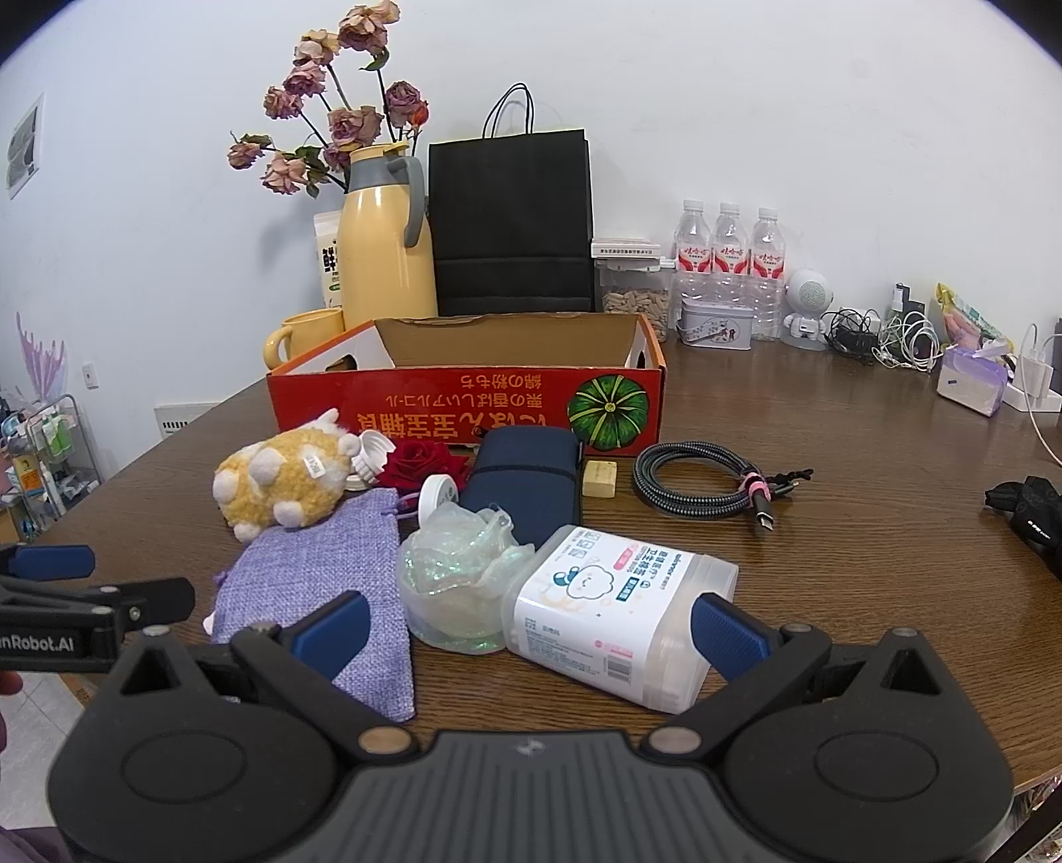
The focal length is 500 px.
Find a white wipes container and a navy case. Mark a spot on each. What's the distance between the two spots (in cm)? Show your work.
White wipes container: at (599, 607), depth: about 17.7 cm
Navy case: at (525, 471), depth: about 29.6 cm
Difference in the image plane: about 5.9 cm
Depth difference = 29.6 - 17.7 = 11.9 cm
Straight-line distance = sqrt(difference in the image plane^2 + depth difference^2) = sqrt(5.9^2 + 11.9^2) = 13.3 cm
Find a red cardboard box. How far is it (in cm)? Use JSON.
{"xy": [440, 379], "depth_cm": 35.8}
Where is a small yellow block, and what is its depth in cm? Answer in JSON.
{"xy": [599, 477], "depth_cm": 32.4}
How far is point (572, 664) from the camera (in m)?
0.184
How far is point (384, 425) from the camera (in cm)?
38.6
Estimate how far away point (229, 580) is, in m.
0.215
